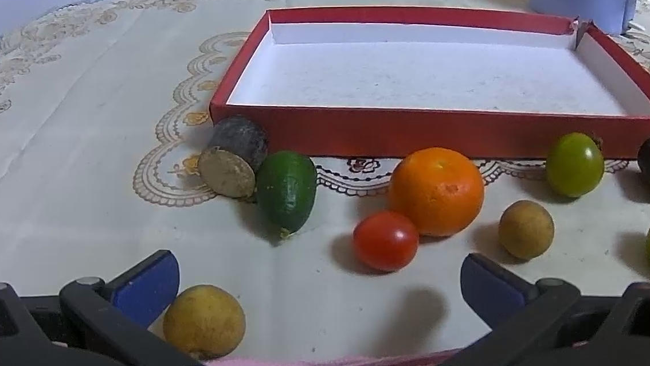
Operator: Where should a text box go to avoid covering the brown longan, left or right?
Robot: Left.
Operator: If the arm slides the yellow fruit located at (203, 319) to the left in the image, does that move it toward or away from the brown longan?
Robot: Away from.
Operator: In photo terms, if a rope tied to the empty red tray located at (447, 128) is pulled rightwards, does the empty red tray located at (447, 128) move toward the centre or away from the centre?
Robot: Away from the centre.
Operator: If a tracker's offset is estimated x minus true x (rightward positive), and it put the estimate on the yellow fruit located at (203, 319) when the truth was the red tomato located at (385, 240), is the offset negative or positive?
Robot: Negative.
